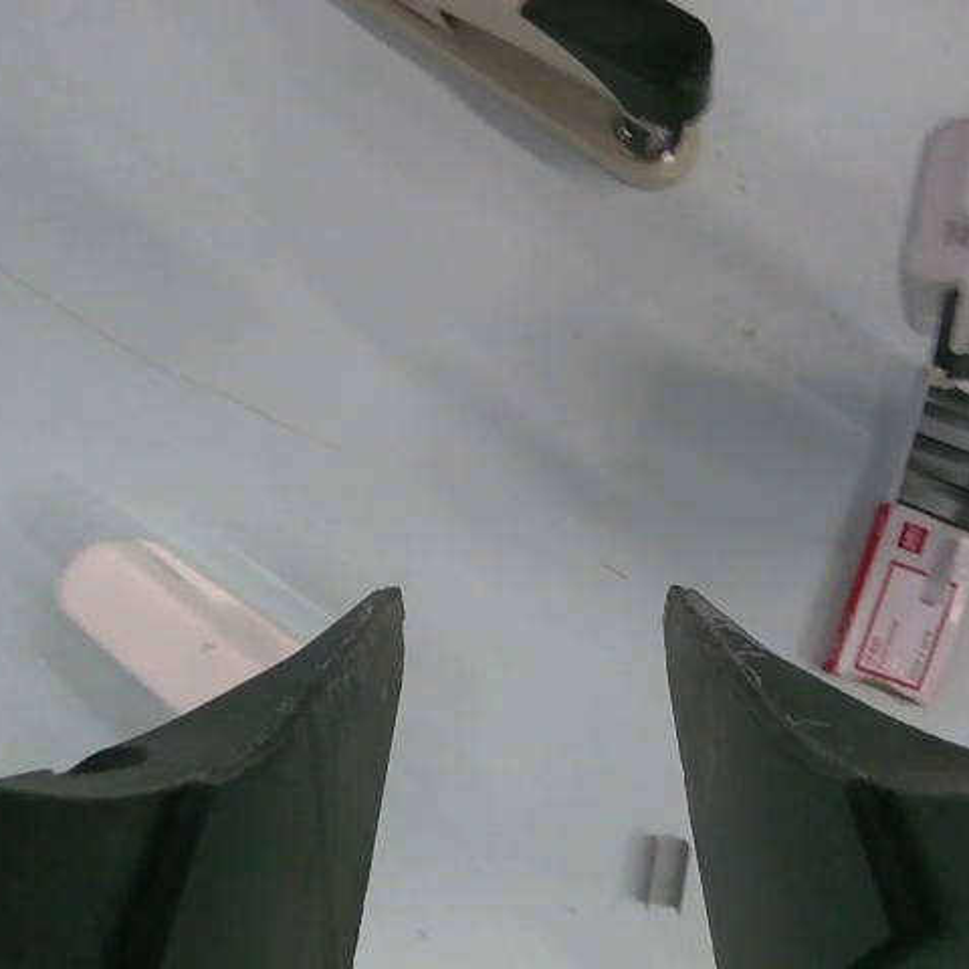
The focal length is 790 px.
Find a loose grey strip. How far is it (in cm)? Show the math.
Pixel: (663, 871)
Edges: (663, 904), (671, 836)
Size in pixels = sqrt((671 - 663)**2 + (904 - 836)**2) = 68 px
Physical size ~ 2.6 cm
Distance = focal length * physical size / size in pixels = 790 * 2.6 / 68 = 30.2 cm
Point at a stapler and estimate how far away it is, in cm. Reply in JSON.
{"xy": [584, 61], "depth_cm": 25.5}
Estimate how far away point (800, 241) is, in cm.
30.2
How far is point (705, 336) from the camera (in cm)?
30.0
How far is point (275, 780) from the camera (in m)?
0.077
